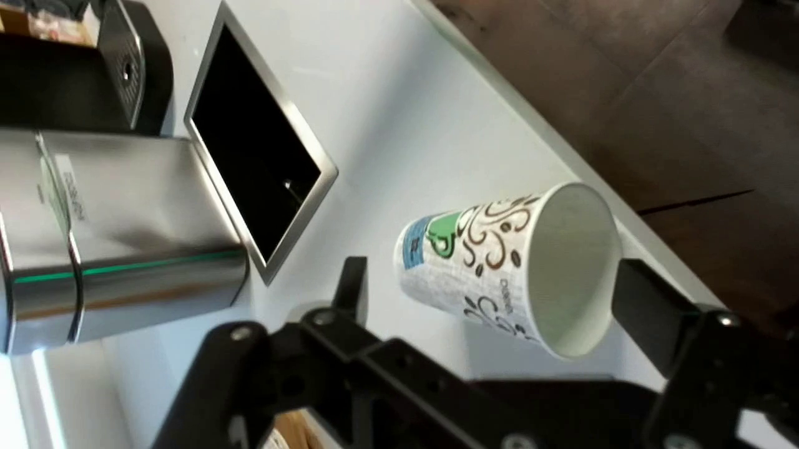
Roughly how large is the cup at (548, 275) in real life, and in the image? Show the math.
Physical size ≈ 11.0 cm
Edges: (427, 304), (620, 258)
Size in pixels = √((620 - 427)² + (304 - 258)²) = 198 px
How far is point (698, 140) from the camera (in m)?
0.940
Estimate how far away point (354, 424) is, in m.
0.099
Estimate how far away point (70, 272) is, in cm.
41.9
